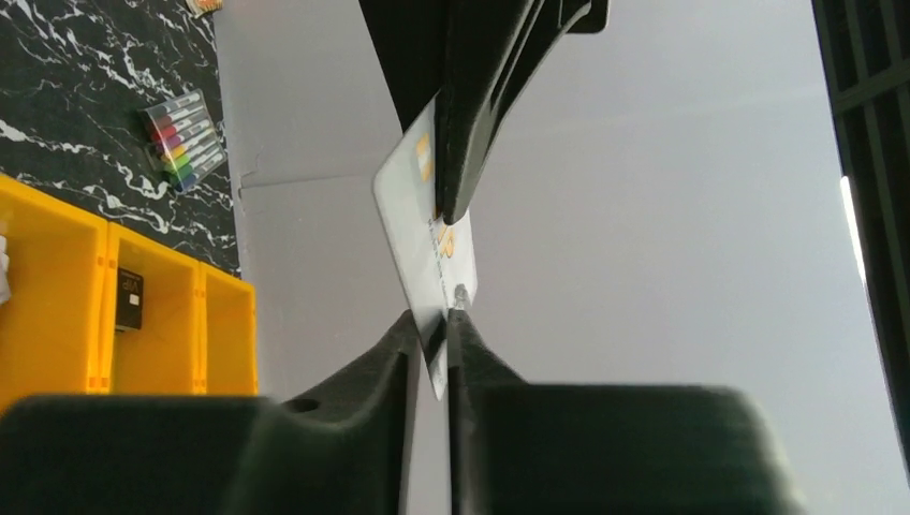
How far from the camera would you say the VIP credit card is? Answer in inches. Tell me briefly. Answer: It's about 5.1 in away.
